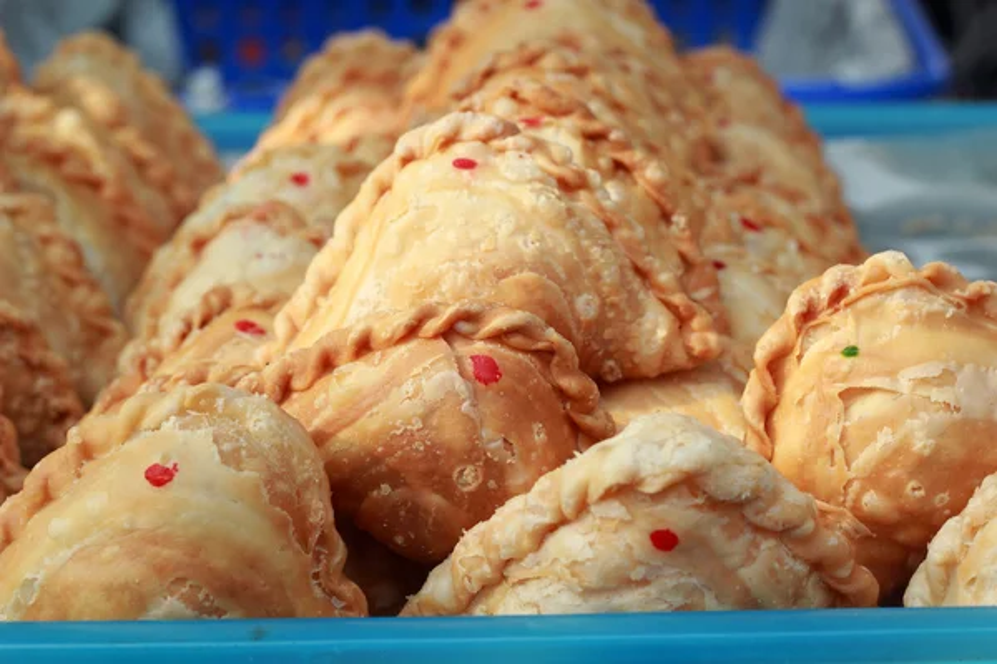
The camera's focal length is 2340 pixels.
Operator: Range to the golden brown pastry at (x=652, y=537)?
Robot: 0.477m
